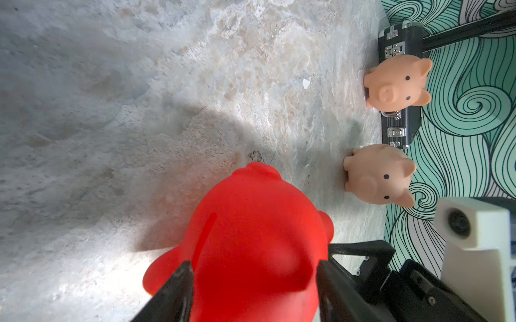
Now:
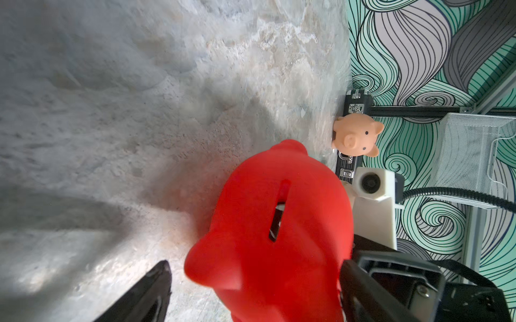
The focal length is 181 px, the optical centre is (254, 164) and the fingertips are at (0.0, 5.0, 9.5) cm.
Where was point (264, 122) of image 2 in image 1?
[249, 111]
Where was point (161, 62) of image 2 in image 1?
[113, 97]
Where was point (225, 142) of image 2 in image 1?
[204, 144]
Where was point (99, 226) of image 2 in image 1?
[99, 238]
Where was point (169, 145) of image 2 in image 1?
[143, 163]
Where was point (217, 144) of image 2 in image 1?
[194, 148]
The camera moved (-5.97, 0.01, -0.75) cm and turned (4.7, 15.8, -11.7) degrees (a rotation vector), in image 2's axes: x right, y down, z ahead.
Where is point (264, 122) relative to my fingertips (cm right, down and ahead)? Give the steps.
In image 1: (249, 111)
Lens distortion: small
With the camera's turn undone = (249, 111) rotated by (-4.7, -15.8, 11.7) degrees = (208, 120)
Shift in x = 208 - 264 = -56 px
Pixels from centre = 208 - 254 = -46 px
Depth = (focal length × move right - pixels from centre × move ahead) / shift = (181 × (-5.97) - (-46) × (-0.75)) / (-56) = (-1080.57 - 34.5) / (-56) = -1115.07 / (-56) = 19.9 cm
Right of the camera ≈ 1.1 cm
Down from the camera ≈ -4.3 cm
From the fingertips = (right, down, depth) - fingertips = (1.1, -4.3, 19.9) - (0.0, 5.0, 9.5) = (1.1, -9.3, 10.4) cm
Between the fingers? no
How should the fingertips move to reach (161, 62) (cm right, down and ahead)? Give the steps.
In image 1: (113, 97)
Lens distortion: small
With the camera's turn undone = (113, 97) rotated by (-4.7, -15.8, 11.7) degrees = (40, 56)
Shift in x = 40 - 161 = -121 px
Pixels from centre = 40 - 254 = -214 px
Depth = (focal length × move right - pixels from centre × move ahead) / shift = (181 × (-5.97) - (-214) × (-0.75)) / (-121) = (-1080.57 - 160.5) / (-121) = -1241.07 / (-121) = 10.3 cm
Right of the camera ≈ -5.3 cm
Down from the camera ≈ -5.5 cm
From the fingertips = (right, down, depth) - fingertips = (-5.3, -5.5, 10.3) - (0.0, 5.0, 9.5) = (-5.3, -10.5, 0.8) cm
Between the fingers? no
